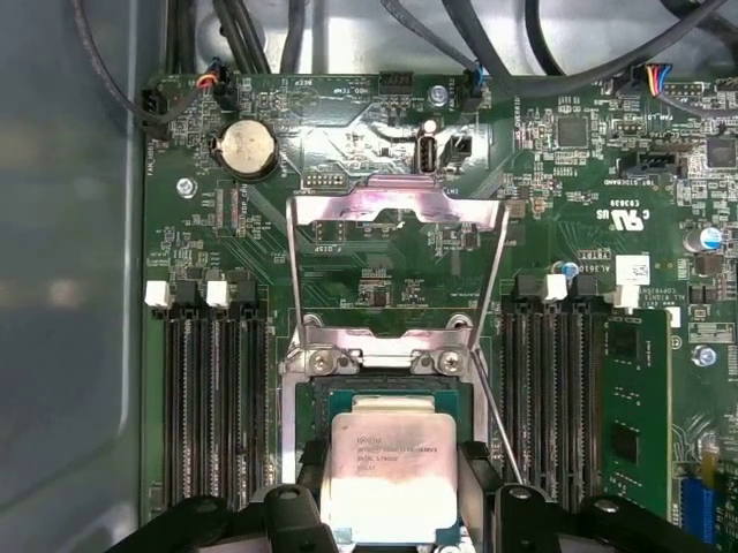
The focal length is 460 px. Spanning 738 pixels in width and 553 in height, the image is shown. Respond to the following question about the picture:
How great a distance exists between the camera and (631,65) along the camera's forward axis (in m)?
0.167

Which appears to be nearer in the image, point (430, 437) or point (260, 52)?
point (430, 437)

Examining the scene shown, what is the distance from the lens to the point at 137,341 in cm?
16.6

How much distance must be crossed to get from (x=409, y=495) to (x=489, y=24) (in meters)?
0.186

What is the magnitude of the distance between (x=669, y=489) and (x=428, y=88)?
0.514 ft

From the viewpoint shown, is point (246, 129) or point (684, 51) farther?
point (684, 51)

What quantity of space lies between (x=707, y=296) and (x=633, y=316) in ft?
0.151

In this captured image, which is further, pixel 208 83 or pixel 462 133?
pixel 462 133

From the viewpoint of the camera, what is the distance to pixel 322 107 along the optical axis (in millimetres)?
173

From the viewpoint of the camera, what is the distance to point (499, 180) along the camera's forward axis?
0.173 meters

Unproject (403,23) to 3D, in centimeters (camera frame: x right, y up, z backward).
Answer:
(1.4, 10.1, -17.8)

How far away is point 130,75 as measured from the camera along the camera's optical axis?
16.4 centimetres

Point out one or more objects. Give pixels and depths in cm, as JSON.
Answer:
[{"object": "thin locking lever", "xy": [499, 424], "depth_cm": 16.8}, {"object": "cpu cover", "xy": [398, 204], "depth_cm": 12.6}]

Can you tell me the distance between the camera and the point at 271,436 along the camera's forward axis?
0.548 feet

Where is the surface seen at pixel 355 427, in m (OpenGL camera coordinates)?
(-0.004, -0.050, -0.156)

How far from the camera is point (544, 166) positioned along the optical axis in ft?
0.570

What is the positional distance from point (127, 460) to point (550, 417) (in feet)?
0.505

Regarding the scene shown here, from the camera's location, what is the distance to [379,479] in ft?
0.506
